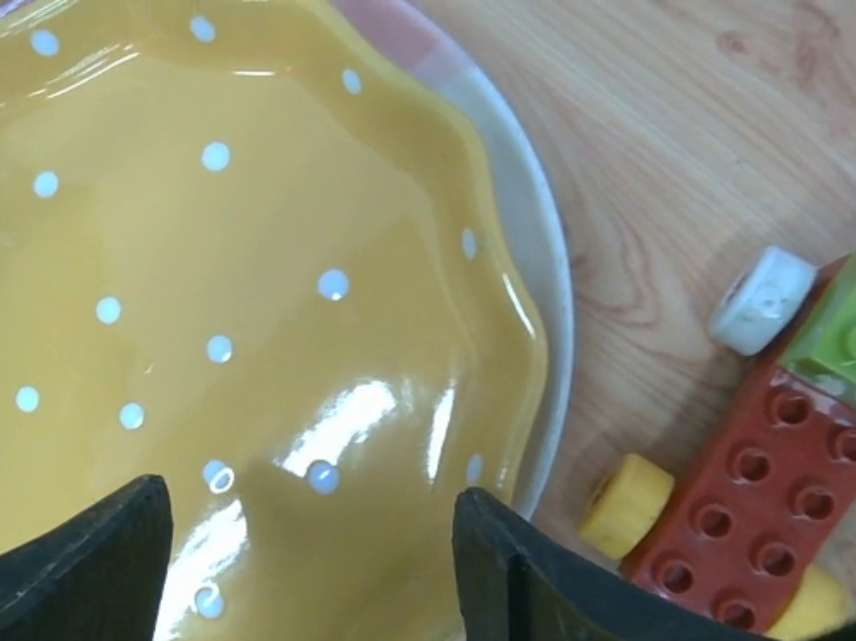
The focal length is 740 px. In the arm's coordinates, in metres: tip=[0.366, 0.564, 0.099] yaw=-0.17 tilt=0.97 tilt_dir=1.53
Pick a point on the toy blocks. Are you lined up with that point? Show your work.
Toy blocks: pixel (846, 417)
Where the gripper would land if it went straight down: (334, 490)
Gap right in the picture ≈ 0.119 m
Gap up in the picture ≈ 0.016 m
Picture right, in the arm's axes = (cos(yaw), sin(yaw)) = (cos(-0.17), sin(-0.17)) = (0.986, -0.169)
Picture up, in the arm's axes = (-sin(yaw), cos(yaw)) = (0.169, 0.986)
Move = gap right × picture right + gap up × picture up = 0.119 × (0.986, -0.169) + 0.016 × (0.169, 0.986) = (0.120, -0.004) m
Goal = tip + move = (0.366, 0.564) + (0.120, -0.004) = (0.486, 0.560) m
Length of the move = √(0.120² + (-0.004)²) = 0.120 m
Lined up (within 0.02 m)? 0.120 ≥ 0.02, so no
